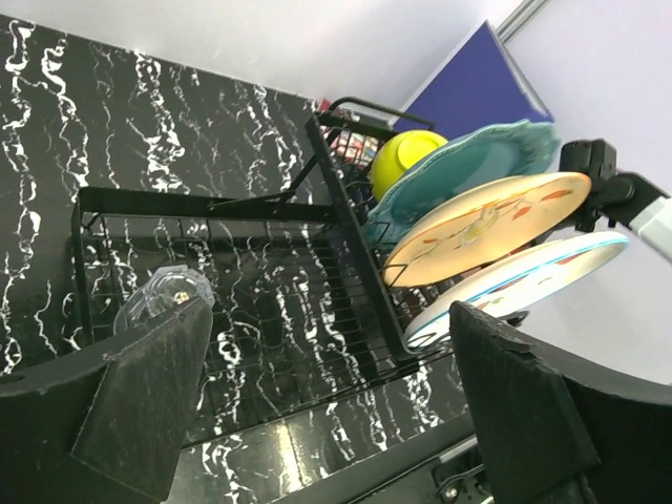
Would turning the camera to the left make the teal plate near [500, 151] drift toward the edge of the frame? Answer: Yes.
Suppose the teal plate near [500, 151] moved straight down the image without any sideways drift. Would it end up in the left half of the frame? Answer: No.
